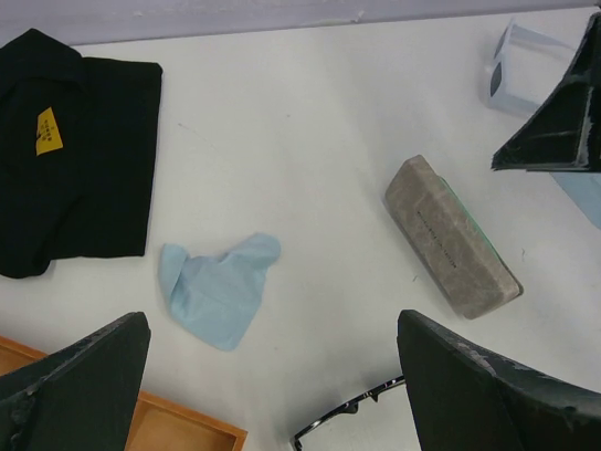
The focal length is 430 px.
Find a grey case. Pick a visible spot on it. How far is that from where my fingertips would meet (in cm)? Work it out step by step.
Where the fingertips would meet: at (270, 320), depth ≈ 14.9 cm
Grey case: at (477, 282), depth ≈ 38.5 cm
Ahead = object depth − fingertip depth = 38.5 − 14.9 = 23.6 cm
Right of the fingertips ≈ 18.2 cm
Down from the fingertips ≈ -0.3 cm
Total distance = √(ahead² + right² + down²) = √(23.6² + 18.2² + (-0.3)²) = 29.8 cm
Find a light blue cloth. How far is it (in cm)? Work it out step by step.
Position in the image: (212, 293)
Edges: (161, 258), (261, 298)
Apparent span = √((261 − 161)² + (298 − 258)²) = 108 px
Real span ≈ 10.5 cm
Depth = focal length × real span / apparent span = 430 × 10.5 / 108 = 41.8 cm
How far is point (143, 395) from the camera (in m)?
0.33
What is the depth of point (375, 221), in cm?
47.7
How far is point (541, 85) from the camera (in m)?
0.60
